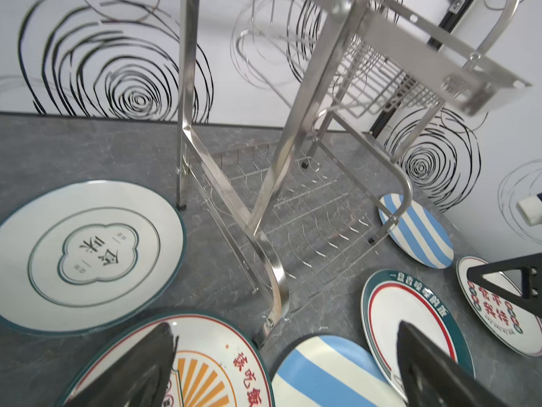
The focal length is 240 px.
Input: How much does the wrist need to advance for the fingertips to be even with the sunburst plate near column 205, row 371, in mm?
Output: 98 mm.
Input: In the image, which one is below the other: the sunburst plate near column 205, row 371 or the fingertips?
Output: The sunburst plate near column 205, row 371.
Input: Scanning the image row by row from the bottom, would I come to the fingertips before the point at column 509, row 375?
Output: No.
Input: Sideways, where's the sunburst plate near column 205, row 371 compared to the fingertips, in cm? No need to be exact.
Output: 9 cm left.
